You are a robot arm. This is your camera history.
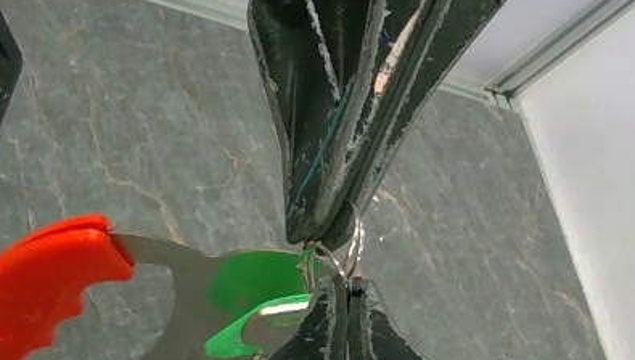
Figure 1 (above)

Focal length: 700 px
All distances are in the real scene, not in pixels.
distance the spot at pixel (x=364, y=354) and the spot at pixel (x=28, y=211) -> roughly 461 millimeters
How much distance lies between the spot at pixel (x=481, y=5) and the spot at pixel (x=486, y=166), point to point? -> roughly 721 millimeters
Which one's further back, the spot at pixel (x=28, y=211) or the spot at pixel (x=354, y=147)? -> the spot at pixel (x=28, y=211)
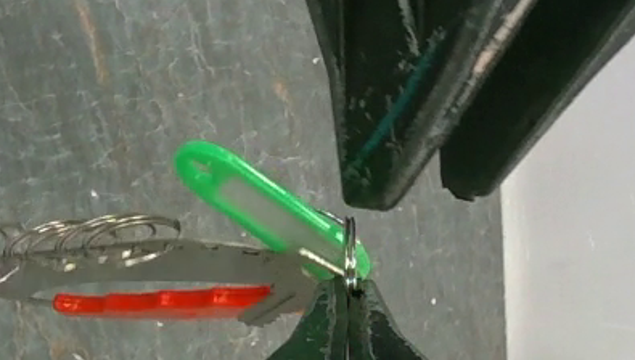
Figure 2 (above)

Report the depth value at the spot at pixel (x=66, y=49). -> roughly 483 millimeters
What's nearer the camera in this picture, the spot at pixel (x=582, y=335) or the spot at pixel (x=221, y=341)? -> the spot at pixel (x=221, y=341)
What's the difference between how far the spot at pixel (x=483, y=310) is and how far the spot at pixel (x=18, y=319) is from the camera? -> roughly 371 millimeters
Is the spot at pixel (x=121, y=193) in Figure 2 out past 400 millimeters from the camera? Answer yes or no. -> yes
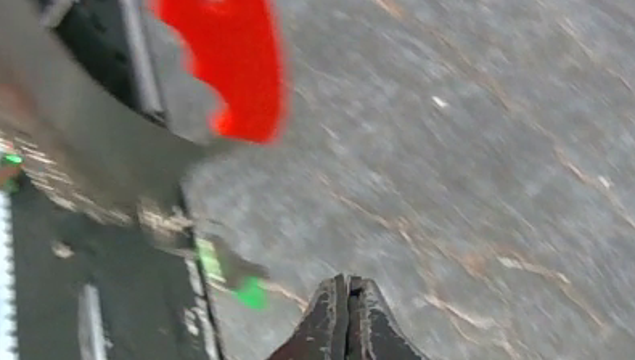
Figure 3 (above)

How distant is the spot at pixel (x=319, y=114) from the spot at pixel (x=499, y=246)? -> roughly 143 millimeters
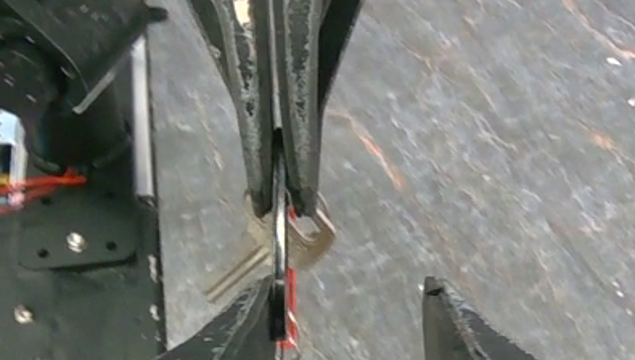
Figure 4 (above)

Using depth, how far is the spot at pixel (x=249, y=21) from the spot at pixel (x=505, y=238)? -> roughly 362 millimeters
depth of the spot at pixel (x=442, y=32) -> roughly 589 millimeters
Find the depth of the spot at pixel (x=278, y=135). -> roughly 150 millimeters
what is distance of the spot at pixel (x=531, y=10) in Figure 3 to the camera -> roughly 414 millimeters
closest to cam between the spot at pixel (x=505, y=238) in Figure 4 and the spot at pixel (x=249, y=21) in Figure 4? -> the spot at pixel (x=249, y=21) in Figure 4
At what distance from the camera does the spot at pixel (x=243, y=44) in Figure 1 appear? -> roughly 726 millimeters
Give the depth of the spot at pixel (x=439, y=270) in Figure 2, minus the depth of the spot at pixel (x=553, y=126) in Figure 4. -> 224 millimeters
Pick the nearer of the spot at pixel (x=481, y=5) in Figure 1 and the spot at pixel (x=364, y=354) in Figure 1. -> the spot at pixel (x=364, y=354) in Figure 1
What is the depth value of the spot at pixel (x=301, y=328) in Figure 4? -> roughly 418 millimeters
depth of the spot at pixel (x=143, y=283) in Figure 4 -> roughly 430 millimeters
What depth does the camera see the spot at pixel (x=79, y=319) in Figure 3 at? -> roughly 396 millimeters
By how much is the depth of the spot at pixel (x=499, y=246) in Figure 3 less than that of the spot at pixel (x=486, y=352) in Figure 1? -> 363 millimeters
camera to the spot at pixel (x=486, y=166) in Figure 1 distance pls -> roughly 870 millimeters
